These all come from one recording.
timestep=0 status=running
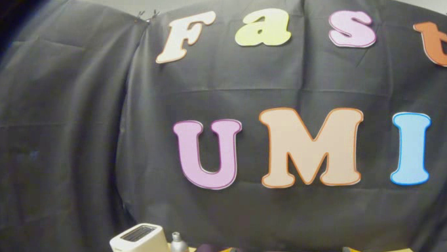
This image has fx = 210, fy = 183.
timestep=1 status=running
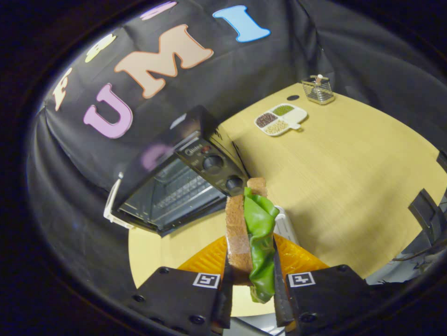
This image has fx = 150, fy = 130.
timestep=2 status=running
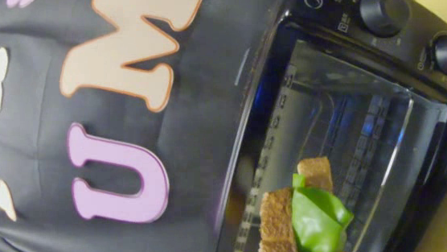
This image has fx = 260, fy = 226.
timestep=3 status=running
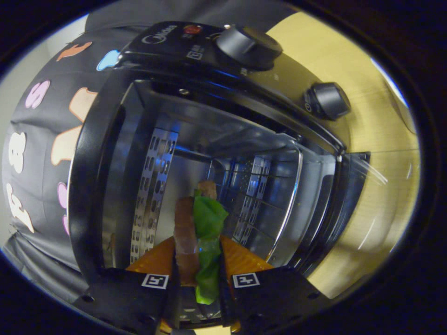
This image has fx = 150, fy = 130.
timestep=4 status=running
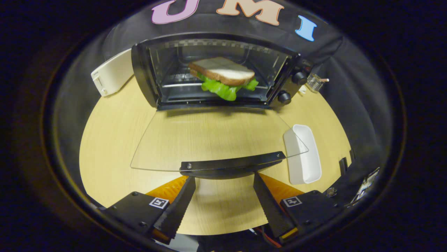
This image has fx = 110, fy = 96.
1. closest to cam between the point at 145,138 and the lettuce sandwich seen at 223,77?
lettuce sandwich seen at 223,77
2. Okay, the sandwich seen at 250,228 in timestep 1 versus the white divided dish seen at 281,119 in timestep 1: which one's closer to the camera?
sandwich
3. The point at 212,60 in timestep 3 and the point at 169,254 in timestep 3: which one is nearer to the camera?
point at 212,60 in timestep 3
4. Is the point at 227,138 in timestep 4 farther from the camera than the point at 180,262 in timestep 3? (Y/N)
Y
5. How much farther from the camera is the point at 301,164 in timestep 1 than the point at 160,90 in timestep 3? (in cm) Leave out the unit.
25.2
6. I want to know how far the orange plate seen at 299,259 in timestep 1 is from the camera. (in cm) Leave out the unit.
7.5
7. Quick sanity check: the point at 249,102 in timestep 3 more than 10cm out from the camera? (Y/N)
N
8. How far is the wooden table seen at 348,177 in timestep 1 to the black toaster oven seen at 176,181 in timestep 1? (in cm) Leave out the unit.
48.1
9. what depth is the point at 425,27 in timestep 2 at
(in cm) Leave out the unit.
13.7
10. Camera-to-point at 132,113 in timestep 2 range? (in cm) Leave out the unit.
62.3
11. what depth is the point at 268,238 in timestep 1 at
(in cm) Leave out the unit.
9.6
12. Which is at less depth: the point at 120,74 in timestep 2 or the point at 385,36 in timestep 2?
point at 385,36 in timestep 2
